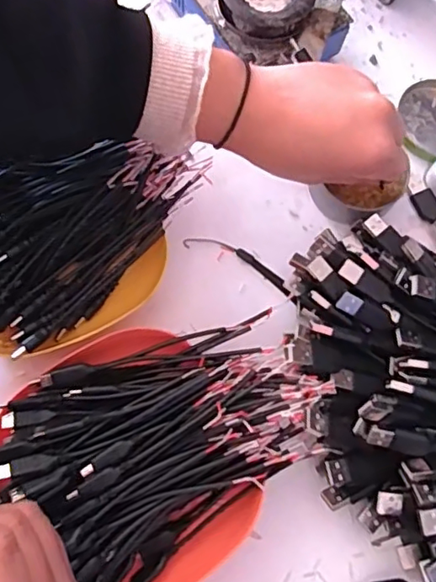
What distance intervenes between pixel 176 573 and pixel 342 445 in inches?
4.51

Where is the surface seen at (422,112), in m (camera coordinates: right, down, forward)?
(0.156, -0.139, 0.432)

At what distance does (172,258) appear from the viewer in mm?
391

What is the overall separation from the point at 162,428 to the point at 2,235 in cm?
14.8

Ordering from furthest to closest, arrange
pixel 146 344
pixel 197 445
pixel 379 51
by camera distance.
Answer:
pixel 379 51
pixel 146 344
pixel 197 445

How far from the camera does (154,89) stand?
11.08 inches

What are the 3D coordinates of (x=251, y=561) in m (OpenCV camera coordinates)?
(0.018, 0.153, 0.350)

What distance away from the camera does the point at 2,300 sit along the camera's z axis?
337 millimetres

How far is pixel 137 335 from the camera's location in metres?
0.35

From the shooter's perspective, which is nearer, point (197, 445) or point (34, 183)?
point (197, 445)

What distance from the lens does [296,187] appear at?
0.41 meters

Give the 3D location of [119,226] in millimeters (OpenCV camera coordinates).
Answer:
(-63, -42, 355)

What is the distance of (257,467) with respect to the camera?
1.064 ft

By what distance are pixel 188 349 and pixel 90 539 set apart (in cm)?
11.1

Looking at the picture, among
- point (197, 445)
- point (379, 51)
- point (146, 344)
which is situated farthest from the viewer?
point (379, 51)

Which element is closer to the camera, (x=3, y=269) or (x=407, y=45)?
(x=3, y=269)

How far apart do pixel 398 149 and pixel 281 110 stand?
0.226 ft

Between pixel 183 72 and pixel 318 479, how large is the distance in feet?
0.81

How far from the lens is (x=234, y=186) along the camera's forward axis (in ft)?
1.33

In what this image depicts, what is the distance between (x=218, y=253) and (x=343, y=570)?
7.97 inches

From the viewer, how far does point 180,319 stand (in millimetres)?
377

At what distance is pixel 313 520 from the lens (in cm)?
35.5
